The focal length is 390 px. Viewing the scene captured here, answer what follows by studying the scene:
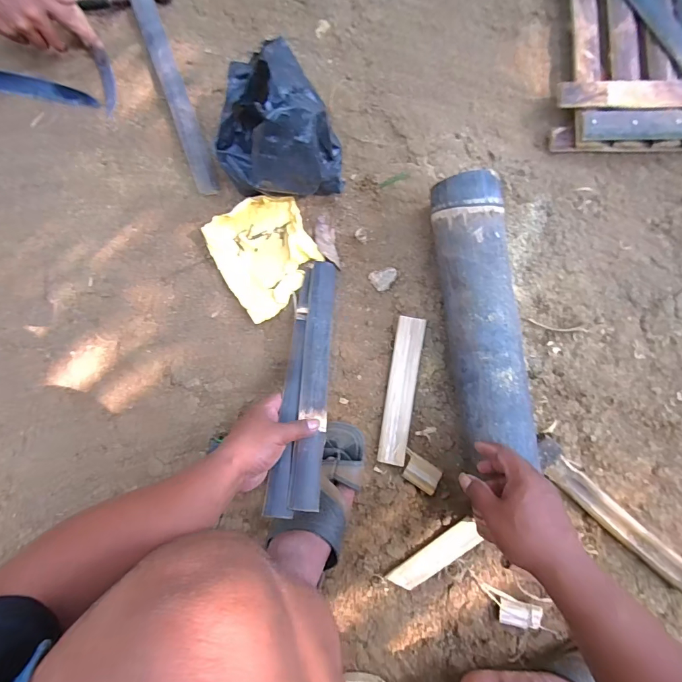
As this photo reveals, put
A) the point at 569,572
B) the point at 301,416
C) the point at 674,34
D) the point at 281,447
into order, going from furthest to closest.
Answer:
the point at 674,34 > the point at 301,416 > the point at 281,447 > the point at 569,572

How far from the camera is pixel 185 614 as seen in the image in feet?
0.49

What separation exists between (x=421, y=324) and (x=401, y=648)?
461mm

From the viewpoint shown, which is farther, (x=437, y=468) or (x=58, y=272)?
(x=58, y=272)

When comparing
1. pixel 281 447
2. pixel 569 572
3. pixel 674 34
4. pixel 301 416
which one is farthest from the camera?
pixel 674 34

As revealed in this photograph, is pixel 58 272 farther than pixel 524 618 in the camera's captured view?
Yes

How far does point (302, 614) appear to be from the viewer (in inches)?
8.08

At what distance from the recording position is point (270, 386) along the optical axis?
1.960 feet

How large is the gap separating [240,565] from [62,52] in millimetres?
842

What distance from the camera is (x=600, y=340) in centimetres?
55.8

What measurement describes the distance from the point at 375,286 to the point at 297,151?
214 mm

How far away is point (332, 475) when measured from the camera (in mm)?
536

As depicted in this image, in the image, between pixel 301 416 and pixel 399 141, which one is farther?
pixel 399 141

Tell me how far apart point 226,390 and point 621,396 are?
0.58m

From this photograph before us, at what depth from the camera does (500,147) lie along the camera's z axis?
23.13 inches

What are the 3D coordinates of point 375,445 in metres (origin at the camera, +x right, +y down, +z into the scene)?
(0.051, 0.154, 0.573)

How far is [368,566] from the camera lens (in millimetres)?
566

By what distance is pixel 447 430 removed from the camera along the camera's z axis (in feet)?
1.86

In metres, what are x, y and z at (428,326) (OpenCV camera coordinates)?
(0.130, -0.021, 0.573)

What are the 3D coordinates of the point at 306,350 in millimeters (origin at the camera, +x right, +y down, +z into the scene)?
(-47, 14, 536)

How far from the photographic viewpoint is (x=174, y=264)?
24.46 inches

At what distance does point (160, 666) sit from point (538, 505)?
13.78 inches

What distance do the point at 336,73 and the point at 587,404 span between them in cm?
63.1
